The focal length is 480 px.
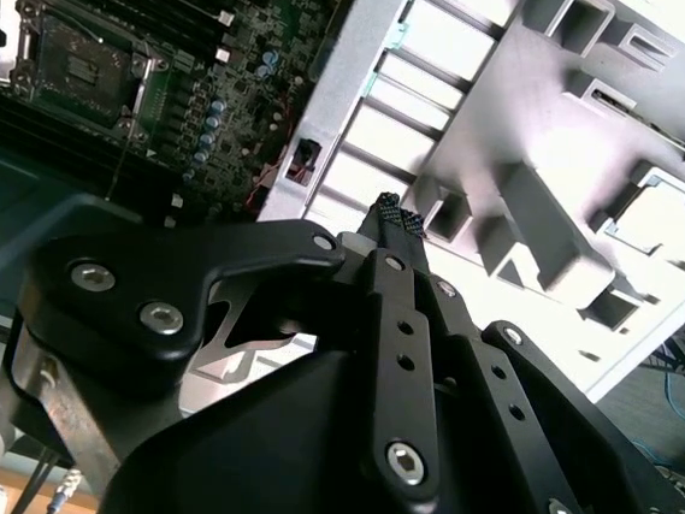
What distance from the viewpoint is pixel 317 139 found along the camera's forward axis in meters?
0.19

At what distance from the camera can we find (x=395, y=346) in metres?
0.09

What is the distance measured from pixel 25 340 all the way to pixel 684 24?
0.39 meters

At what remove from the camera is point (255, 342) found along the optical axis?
0.358 ft

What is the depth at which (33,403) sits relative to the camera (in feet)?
0.27

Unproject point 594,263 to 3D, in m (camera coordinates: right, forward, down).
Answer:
(0.130, 0.242, 0.003)

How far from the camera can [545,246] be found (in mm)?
276

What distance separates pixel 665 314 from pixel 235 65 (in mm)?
428

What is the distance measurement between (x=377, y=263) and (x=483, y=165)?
0.28m

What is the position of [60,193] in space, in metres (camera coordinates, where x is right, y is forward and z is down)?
(-0.213, 0.364, -0.048)

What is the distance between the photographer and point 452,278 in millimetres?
425

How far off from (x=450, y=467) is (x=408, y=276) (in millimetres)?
52

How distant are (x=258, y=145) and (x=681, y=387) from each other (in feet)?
5.92

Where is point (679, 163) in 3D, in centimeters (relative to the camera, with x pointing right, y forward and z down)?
(25.3, 35.0, -7.1)

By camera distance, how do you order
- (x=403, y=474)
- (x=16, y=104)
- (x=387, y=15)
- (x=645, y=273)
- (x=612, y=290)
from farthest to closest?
(x=645, y=273) > (x=612, y=290) > (x=16, y=104) > (x=387, y=15) > (x=403, y=474)

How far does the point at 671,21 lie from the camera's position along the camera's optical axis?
0.30 metres

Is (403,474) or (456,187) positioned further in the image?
(456,187)

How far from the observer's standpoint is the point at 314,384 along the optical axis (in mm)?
79

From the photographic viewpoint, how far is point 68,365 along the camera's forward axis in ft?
0.23

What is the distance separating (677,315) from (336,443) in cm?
47.9

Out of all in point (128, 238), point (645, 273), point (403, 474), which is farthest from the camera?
point (645, 273)

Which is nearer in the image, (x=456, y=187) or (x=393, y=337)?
(x=393, y=337)

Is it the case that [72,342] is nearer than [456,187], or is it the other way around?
[72,342]
